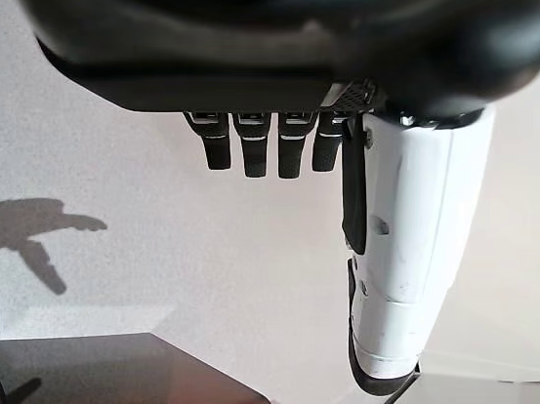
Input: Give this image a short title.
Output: Robot hand with black fingertips and white thumb
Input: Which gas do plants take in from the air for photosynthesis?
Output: Carbon dioxide
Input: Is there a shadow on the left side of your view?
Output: Yes, there is.
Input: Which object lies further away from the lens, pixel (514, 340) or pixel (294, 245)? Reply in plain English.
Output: Depth comparison of pixel (514, 340) and pixel (294, 245): the farther is pixel (514, 340).
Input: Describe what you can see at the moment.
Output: A robotic hand with black fingertips and a large white and black digit reaches down from the top of the view against a pale surface, with a shadow to the left and a dark flat object at the lower left.
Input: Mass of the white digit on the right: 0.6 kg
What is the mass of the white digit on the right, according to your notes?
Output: 0.6 kg
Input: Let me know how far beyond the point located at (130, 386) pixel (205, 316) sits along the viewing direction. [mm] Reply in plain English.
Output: Depth-wise, pixel (205, 316) exceeds the point located at (130, 386) by 383 mm.
